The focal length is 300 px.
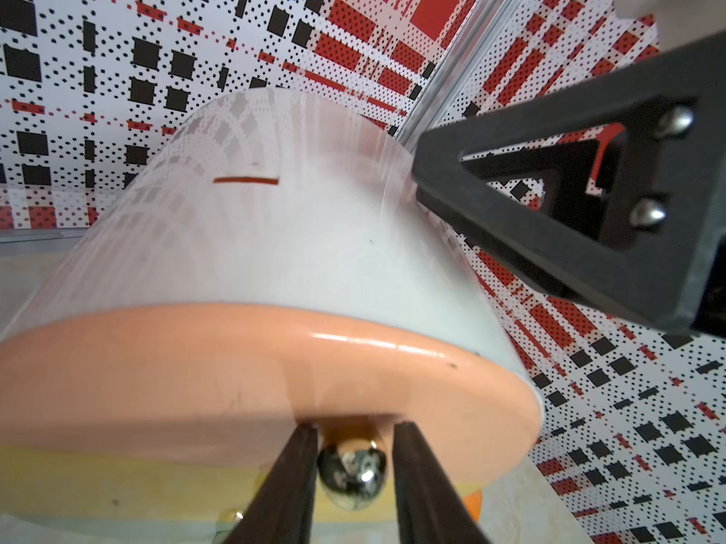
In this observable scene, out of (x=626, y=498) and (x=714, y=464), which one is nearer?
(x=714, y=464)

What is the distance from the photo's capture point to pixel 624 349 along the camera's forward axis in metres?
0.424

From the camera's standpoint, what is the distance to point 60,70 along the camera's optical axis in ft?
0.791

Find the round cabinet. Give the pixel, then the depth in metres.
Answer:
(265, 236), 0.084 metres

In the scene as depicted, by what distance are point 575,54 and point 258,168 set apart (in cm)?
48.6

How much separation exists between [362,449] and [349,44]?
1.381 feet

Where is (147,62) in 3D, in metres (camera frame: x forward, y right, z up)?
(0.271, -0.198, 0.180)

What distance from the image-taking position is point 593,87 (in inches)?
3.37

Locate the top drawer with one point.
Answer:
(194,377)

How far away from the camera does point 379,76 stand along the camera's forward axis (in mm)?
434

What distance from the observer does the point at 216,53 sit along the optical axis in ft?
0.976

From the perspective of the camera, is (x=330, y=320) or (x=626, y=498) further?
(x=626, y=498)

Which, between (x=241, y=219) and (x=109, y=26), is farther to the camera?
(x=109, y=26)

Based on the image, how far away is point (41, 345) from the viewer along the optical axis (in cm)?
6.9

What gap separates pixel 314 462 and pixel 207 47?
35.5cm

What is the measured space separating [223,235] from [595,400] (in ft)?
1.825

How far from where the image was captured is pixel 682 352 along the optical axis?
389mm

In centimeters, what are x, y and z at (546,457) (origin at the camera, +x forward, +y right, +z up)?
(51.2, 29.7, -28.3)

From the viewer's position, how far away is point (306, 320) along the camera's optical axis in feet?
0.228
